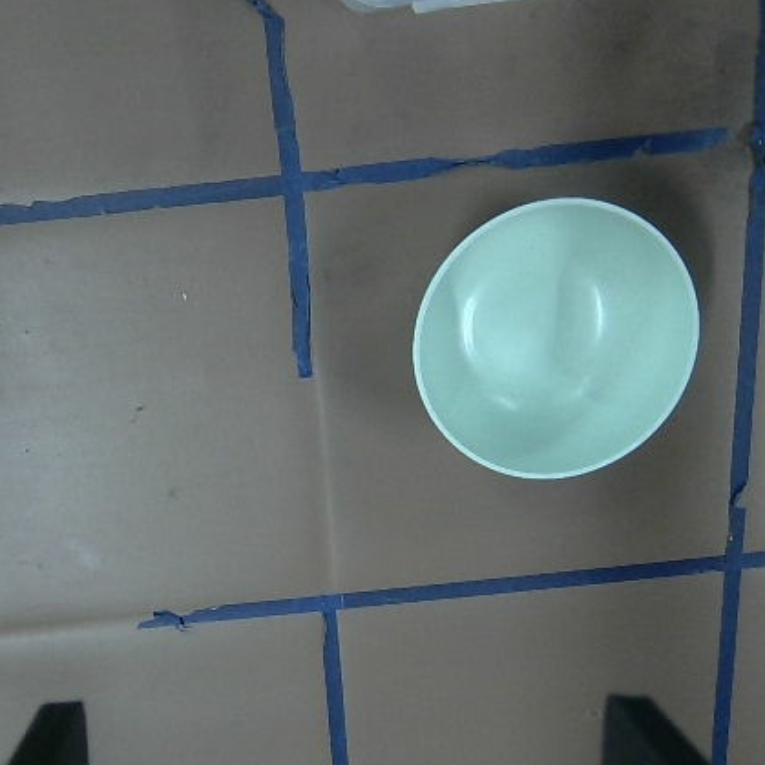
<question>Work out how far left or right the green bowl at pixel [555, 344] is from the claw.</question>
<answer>Right by 13.4 centimeters</answer>
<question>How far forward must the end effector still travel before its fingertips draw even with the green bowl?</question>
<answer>Approx. 29.5 centimeters</answer>
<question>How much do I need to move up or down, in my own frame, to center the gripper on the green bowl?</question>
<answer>Up by 6.7 centimeters</answer>
